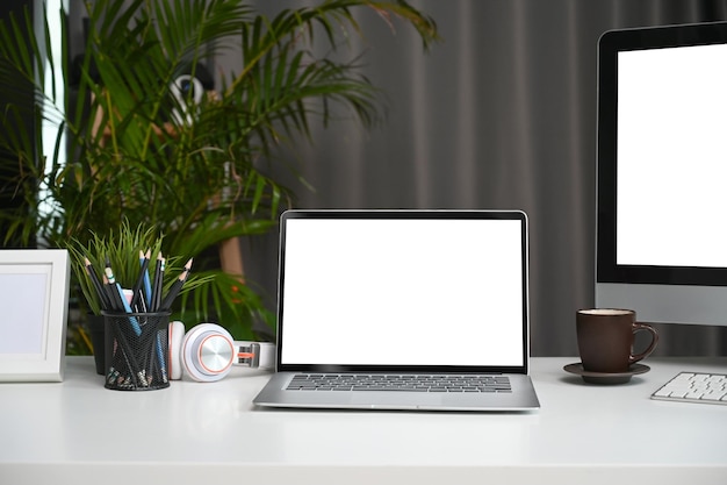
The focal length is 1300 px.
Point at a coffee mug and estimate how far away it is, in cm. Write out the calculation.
Position in the image: (610, 339)
Opposite edges: (577, 334), (655, 346)
Apparent size = sqrt((655 - 577)^2 + (346 - 334)^2) = 79 px
True size ≈ 9.9 cm
Depth = focal length * true size / apparent size = 1300 * 9.9 / 79 = 162.9 cm
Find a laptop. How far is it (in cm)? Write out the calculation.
Position in the image: (402, 312)
Opposite edges: (279, 314), (527, 309)
Apparent size = sqrt((527 - 279)^2 + (314 - 309)^2) = 248 px
True size ≈ 32.0 cm
Depth = focal length * true size / apparent size = 1300 * 32.0 / 248 = 167.7 cm
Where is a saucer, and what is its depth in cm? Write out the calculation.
Position in the image: (606, 375)
Opposite edges: (563, 369), (647, 371)
Apparent size = sqrt((647 - 563)^2 + (371 - 369)^2) = 84 px
True size ≈ 10.5 cm
Depth = focal length * true size / apparent size = 1300 * 10.5 / 84 = 162.5 cm
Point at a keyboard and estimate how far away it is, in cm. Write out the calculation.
Position in the image: (398, 383)
Opposite edges: (292, 383), (508, 383)
Apparent size = 508 - 292 = 216 px
True size ≈ 26.3 cm
Depth = focal length * true size / apparent size = 1300 * 26.3 / 216 = 158.3 cm
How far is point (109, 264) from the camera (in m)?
1.638
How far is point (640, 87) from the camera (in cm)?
178.2
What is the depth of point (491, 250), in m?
1.688
